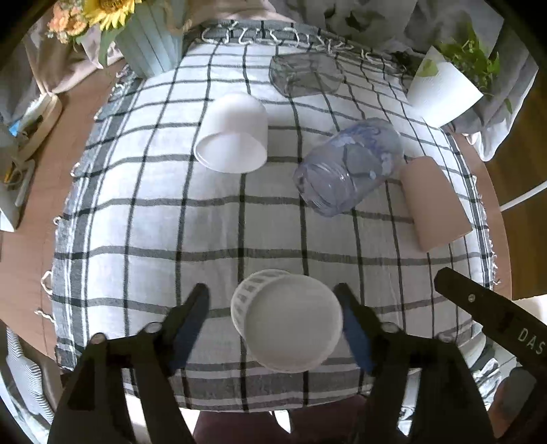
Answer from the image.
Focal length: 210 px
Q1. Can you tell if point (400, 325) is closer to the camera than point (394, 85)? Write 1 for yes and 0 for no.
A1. 1

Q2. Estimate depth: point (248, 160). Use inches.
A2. about 7.6 inches

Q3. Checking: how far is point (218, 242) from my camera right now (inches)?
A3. about 7.5 inches

